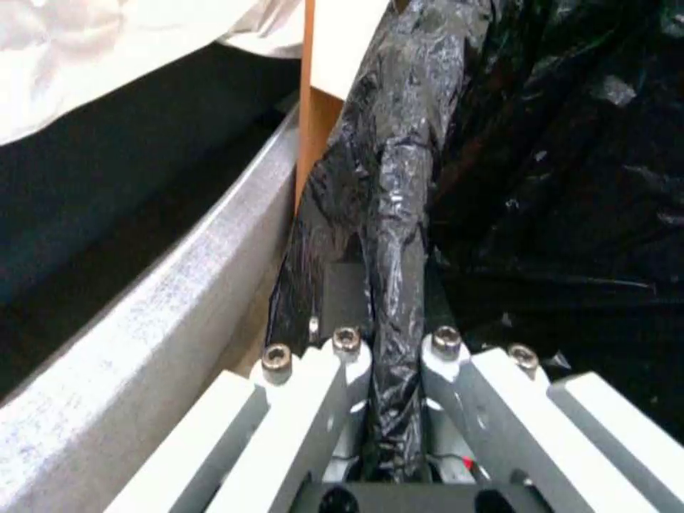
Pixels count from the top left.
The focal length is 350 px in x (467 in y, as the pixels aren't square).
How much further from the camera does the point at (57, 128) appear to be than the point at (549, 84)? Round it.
~6 cm

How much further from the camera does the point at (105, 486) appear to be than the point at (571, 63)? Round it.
~13 cm

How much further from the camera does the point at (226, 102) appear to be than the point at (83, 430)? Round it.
~11 cm

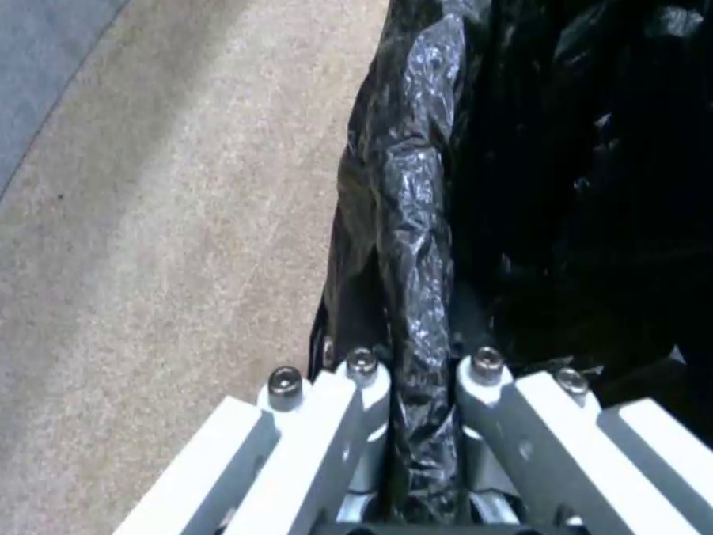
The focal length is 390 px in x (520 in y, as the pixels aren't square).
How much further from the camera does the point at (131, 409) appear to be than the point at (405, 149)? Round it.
~20 cm

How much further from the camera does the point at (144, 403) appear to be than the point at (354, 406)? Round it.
~23 cm

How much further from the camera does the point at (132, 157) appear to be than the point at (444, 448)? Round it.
~29 cm

